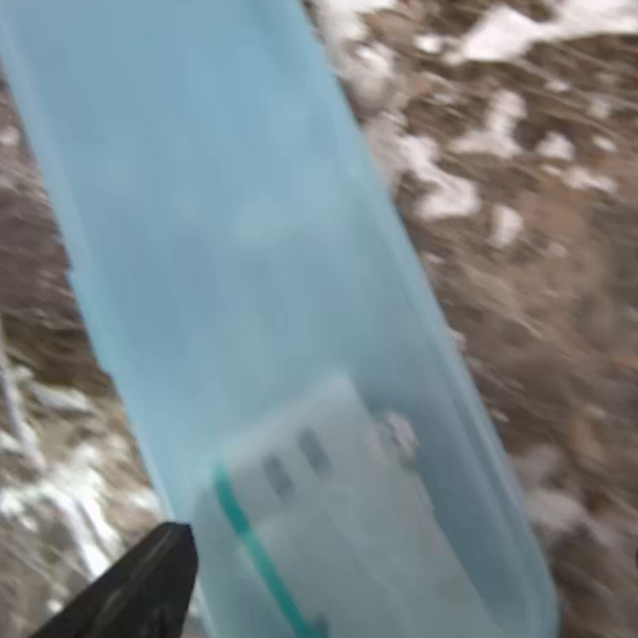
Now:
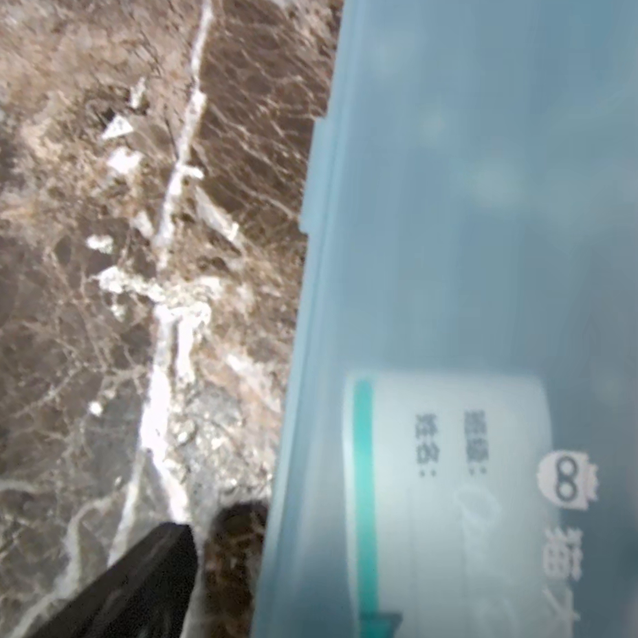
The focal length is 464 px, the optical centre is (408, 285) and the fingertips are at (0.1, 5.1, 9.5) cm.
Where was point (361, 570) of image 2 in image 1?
[280, 603]
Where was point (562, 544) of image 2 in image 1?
[413, 488]
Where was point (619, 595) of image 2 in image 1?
[472, 499]
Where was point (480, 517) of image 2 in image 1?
[343, 507]
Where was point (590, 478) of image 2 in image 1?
[406, 429]
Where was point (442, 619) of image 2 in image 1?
[354, 598]
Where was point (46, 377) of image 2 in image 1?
[6, 611]
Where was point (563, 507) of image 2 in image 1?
[399, 462]
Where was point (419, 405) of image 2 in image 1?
[260, 454]
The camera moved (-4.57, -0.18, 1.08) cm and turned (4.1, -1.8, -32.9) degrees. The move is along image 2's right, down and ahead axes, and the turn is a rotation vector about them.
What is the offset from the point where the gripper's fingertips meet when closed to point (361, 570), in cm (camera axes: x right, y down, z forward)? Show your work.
Same point in image 1: (280, 603)
Lens distortion: small
With the camera's turn undone = (280, 603) rotated by (-4.1, 1.8, 32.9) degrees = (124, 524)
Parallax in x = 124 - 361 = -237 px
Pixels from centre = 124 - 408 = -284 px
Depth = (focal length * move right - pixels from centre * move ahead) / parallax = (464 * (-4.57) - (-284) * 1.08) / (-237) = (-2120.48 - (-306.72)) / (-237) = -1813.76 / (-237) = 7.7 cm
Right of the camera: about -0.8 cm
Down from the camera: about 4.4 cm
Offset = (right, down, depth) - fingertips = (-0.8, 4.4, 7.7) - (0.1, 5.1, 9.5) = (-0.9, -0.7, -1.8) cm
Between the fingers? maybe
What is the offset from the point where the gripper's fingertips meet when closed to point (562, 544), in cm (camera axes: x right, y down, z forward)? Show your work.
Same point in image 1: (413, 488)
Lens distortion: small
With the camera's turn undone = (413, 488) rotated by (-4.1, 1.8, 32.9) degrees = (303, 499)
Parallax in x = 303 - 562 = -259 px
Pixels from centre = 303 - 408 = -105 px
Depth = (focal length * move right - pixels from centre * move ahead) / parallax = (464 * (-4.57) - (-105) * 1.08) / (-259) = (-2120.48 - (-113.4)) / (-259) = -2007.08 / (-259) = 7.7 cm
Right of the camera: about 2.6 cm
Down from the camera: about 4.0 cm
Offset = (right, down, depth) - fingertips = (2.6, 4.0, 7.7) - (0.1, 5.1, 9.5) = (2.5, -1.1, -1.8) cm
Between the fingers? maybe
